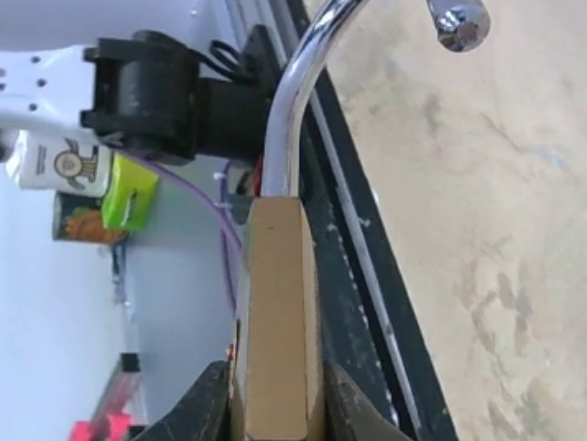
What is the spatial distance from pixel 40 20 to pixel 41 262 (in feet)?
6.900

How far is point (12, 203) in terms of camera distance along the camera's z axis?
9.109ft

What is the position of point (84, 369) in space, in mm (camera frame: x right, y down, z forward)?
(-834, 593, 2519)

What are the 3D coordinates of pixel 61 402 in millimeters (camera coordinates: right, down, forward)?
(-895, 698, 2414)

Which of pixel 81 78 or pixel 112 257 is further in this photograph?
pixel 112 257

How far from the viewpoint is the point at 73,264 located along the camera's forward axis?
274.1 centimetres

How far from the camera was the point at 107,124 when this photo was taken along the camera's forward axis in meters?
0.470

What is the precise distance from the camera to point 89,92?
1.557 feet

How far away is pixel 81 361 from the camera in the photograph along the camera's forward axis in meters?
2.530

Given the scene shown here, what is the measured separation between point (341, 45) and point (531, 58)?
0.191 metres

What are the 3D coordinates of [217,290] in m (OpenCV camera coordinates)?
(-0.075, 0.070, 0.640)

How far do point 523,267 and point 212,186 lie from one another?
431mm

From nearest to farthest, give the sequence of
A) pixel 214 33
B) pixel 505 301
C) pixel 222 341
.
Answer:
pixel 505 301 → pixel 222 341 → pixel 214 33

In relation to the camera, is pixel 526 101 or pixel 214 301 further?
pixel 214 301

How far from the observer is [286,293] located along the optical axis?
0.101 meters

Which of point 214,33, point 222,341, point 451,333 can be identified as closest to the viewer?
point 451,333

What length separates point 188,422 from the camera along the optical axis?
100mm

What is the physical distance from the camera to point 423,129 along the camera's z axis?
38.7cm

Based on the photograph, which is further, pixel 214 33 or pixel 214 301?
pixel 214 33

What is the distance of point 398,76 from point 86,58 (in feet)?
0.742

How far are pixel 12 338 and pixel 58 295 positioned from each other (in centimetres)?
25.9

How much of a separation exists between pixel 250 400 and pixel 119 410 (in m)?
0.931

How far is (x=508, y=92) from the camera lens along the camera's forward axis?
1.075 feet
